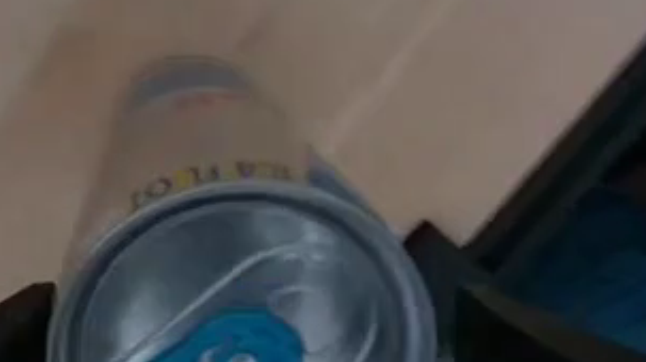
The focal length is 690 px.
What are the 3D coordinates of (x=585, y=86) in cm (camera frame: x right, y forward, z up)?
(8.3, 24.1, 3.0)

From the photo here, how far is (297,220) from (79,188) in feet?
0.456

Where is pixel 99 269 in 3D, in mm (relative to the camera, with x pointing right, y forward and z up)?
(-30, 90, -12)

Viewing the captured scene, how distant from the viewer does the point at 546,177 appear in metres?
0.245

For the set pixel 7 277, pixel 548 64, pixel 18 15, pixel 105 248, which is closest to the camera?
pixel 105 248

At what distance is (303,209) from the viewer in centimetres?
9.3

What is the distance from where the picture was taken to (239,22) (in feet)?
0.685

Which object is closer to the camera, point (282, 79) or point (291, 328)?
point (291, 328)

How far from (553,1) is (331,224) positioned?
0.164m

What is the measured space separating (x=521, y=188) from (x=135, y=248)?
17.9 centimetres

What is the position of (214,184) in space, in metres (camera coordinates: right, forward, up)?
(-0.015, 0.092, 0.000)

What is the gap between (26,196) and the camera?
0.683ft

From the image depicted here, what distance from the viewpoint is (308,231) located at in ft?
0.308

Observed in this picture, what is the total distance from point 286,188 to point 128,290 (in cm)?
2.6

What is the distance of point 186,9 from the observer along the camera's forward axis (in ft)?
0.670

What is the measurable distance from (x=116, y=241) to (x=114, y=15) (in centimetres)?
12.7

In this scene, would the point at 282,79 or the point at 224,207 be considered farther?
the point at 282,79

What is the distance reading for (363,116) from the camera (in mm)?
227

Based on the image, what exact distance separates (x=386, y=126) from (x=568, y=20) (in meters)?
0.064

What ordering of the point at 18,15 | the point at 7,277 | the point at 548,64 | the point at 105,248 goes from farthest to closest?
the point at 548,64 → the point at 7,277 → the point at 18,15 → the point at 105,248

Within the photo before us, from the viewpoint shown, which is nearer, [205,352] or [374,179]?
[205,352]

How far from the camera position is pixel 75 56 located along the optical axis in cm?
20.0

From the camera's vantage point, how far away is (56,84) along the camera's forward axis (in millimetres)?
201
